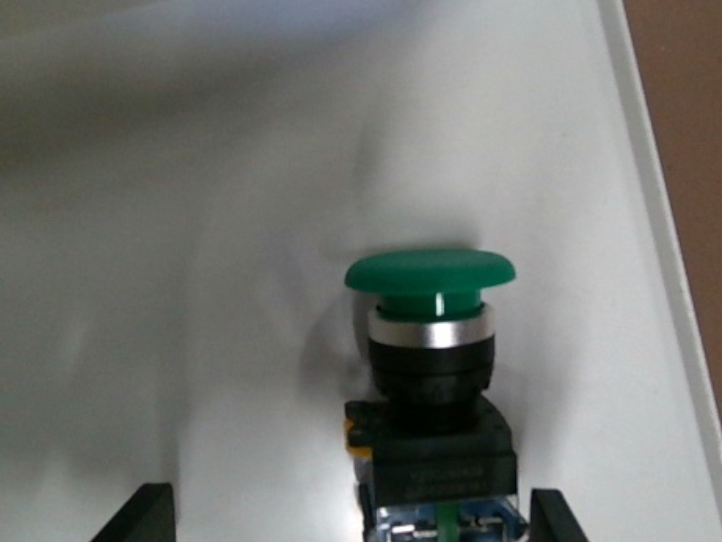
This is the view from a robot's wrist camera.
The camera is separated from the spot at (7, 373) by 6.4 inches.
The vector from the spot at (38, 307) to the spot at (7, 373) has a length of 0.8 inches.
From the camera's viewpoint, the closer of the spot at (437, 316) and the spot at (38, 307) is the spot at (437, 316).
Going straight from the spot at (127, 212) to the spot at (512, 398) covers 4.6 inches.
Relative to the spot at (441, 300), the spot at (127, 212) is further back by 1.0 inches.
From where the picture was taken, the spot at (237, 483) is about 6.6 inches away.
